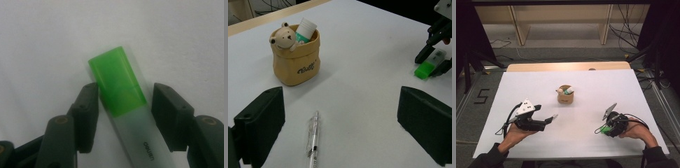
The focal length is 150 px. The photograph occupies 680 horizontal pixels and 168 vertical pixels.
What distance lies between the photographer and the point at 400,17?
0.500 metres

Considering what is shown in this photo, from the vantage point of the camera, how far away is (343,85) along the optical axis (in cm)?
27.8

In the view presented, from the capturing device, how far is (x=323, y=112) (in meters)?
0.234

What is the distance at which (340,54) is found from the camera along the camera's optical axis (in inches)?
13.34

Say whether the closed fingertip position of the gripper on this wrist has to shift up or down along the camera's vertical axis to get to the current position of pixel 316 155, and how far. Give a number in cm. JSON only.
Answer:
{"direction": "down", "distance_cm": 8.1}

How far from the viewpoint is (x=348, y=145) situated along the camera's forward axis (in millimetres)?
204

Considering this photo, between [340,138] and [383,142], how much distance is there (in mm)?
60

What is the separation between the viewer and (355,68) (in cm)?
31.3

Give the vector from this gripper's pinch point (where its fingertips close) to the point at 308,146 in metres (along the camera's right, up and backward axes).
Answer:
(-0.042, -0.072, -0.079)

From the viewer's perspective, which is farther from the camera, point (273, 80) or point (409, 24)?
point (409, 24)

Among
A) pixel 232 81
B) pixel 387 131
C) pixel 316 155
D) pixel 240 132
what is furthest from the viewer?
pixel 232 81

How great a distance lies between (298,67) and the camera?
0.237m

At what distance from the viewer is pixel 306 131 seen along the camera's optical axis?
0.689 ft

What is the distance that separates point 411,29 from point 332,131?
0.388 meters

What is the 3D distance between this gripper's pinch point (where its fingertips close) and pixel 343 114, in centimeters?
12.8

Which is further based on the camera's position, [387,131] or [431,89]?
[431,89]

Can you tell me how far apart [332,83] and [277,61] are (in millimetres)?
101

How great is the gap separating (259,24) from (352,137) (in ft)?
1.398

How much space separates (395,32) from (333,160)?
37.7cm

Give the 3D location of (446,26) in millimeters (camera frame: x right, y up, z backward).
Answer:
(192, 105, -288)

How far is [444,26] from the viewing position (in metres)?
0.293

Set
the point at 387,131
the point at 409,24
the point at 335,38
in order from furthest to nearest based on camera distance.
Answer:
the point at 409,24 > the point at 335,38 > the point at 387,131

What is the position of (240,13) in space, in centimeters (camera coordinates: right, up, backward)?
(-111.6, 79.4, -162.6)

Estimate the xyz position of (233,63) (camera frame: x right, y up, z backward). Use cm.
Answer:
(-21.2, 4.1, -28.5)

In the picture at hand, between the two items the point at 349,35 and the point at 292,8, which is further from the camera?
the point at 292,8

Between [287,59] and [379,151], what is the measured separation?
0.182 metres

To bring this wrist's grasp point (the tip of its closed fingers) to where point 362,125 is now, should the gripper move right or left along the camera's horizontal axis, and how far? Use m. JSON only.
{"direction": "right", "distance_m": 0.031}
